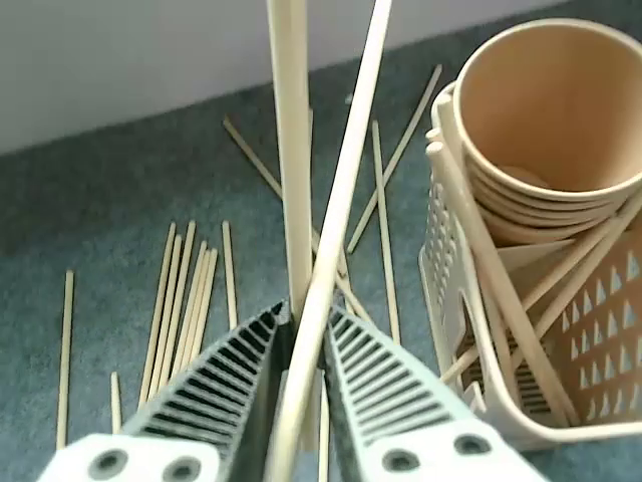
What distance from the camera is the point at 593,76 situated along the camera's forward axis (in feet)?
0.590

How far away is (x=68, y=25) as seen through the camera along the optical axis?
1.156 feet

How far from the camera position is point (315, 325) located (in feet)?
0.385

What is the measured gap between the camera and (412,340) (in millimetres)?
311

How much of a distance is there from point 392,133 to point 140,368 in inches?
10.82

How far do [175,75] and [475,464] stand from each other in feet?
1.369

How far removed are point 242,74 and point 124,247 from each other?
0.623 ft

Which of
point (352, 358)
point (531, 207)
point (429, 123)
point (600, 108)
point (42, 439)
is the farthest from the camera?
point (429, 123)

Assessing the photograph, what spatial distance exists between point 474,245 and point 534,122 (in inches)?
2.96

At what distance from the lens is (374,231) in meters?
0.354

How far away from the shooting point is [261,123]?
1.372 ft

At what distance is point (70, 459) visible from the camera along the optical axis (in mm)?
71

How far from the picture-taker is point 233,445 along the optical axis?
8.1 centimetres

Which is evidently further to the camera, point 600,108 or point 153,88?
point 153,88

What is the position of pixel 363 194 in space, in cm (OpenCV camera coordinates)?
(3.5, -3.7, 37.0)

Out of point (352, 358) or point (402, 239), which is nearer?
point (352, 358)

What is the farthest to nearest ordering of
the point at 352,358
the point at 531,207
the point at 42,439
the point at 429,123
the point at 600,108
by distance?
the point at 429,123
the point at 42,439
the point at 600,108
the point at 531,207
the point at 352,358

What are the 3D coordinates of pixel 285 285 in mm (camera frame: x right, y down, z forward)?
(-27, 35, 343)

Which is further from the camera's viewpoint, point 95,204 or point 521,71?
point 95,204

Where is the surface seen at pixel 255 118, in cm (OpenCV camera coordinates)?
(-6.1, -11.2, 42.1)

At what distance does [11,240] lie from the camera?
1.314 ft

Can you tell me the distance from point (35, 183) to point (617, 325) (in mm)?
468
